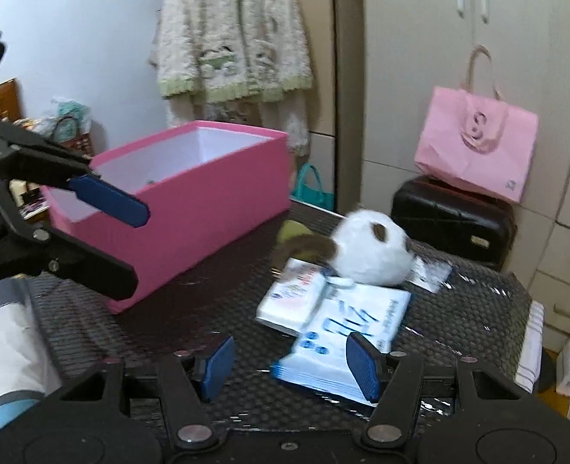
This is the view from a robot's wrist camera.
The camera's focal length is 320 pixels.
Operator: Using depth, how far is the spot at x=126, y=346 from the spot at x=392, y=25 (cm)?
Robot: 104.0 cm
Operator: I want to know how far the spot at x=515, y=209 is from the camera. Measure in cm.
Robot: 80.5 cm
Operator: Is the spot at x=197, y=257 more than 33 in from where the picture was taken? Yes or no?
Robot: No
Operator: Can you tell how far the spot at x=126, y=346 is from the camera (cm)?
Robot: 25.0 cm
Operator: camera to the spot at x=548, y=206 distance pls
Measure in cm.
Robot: 72.5 cm
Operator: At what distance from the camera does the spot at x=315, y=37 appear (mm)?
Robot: 1083 mm
